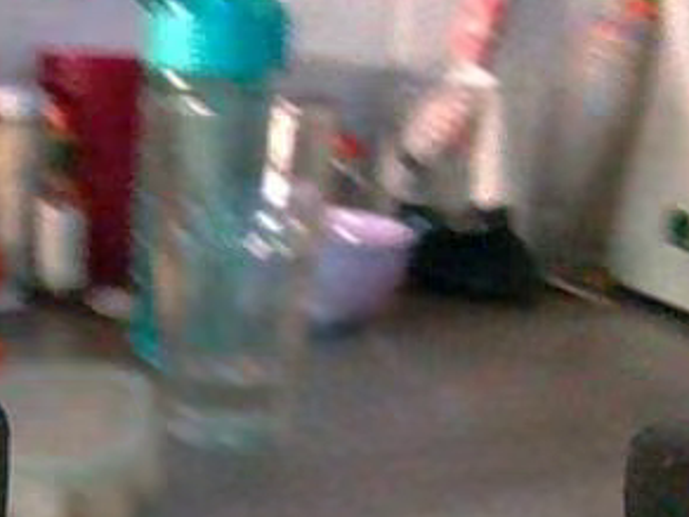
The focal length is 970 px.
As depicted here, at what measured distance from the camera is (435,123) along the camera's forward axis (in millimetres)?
748

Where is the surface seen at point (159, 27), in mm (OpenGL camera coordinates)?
(-89, 109, -462)

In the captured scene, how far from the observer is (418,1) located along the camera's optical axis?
79.9 centimetres

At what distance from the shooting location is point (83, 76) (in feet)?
2.022

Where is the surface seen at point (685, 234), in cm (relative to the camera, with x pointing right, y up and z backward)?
(22.9, 1.4, -67.6)

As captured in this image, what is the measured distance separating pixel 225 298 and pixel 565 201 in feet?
1.523

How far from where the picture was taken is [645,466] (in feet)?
0.333

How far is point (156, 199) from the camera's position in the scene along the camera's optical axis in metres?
0.401

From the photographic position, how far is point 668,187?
0.698 metres

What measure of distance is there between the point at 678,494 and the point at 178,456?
0.319 metres

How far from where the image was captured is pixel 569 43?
82.9 cm

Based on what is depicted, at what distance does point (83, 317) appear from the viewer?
0.575 m

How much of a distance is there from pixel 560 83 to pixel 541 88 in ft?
0.152

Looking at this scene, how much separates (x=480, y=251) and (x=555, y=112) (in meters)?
0.164

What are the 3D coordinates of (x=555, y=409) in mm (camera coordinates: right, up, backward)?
(106, -78, -492)

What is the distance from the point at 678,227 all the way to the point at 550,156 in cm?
14.0

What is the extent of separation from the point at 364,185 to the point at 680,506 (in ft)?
2.181

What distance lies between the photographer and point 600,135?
79.6 centimetres
